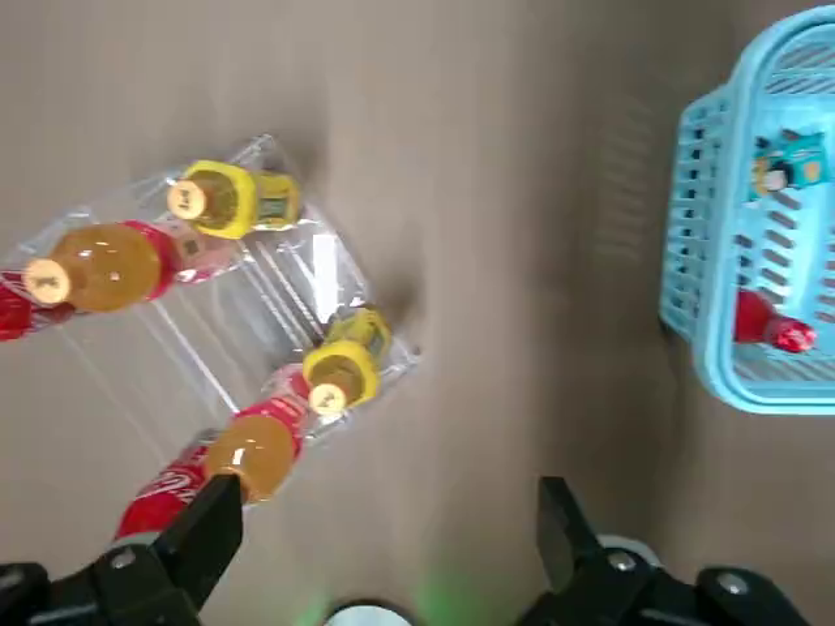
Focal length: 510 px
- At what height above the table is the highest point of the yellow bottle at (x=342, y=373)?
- It reaches 8.6in.
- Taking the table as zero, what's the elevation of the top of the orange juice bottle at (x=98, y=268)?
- It reaches 11.5in.
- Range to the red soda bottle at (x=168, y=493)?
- Roughly 15.4in.
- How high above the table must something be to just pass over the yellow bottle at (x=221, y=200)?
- Its top is 8.7in up.
